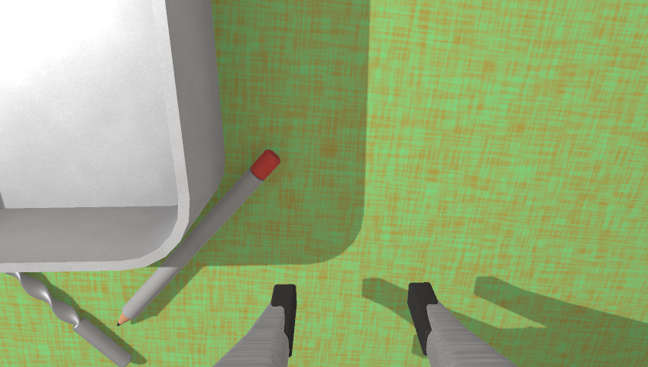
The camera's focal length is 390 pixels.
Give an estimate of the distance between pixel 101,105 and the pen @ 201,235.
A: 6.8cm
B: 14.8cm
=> A
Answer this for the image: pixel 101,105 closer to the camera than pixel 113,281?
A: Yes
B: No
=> A
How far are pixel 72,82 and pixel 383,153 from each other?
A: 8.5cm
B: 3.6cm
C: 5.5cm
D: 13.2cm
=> D
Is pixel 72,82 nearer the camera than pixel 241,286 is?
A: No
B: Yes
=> B
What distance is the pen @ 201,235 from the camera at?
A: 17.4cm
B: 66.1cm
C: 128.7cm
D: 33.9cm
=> A
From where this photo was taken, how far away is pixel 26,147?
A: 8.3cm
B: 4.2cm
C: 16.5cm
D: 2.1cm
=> C
